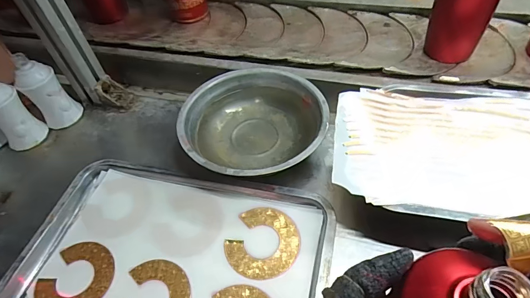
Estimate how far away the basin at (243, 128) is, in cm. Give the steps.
Opposite edges: (176, 122), (329, 122)
Actual size ≈ 21.3 cm
Apparent size = 329 − 176 = 153 px
Focal length ≈ 340 px
Distance from the camera = focal length × actual size / apparent size = 340 × 21.3 / 153 = 47.3 cm
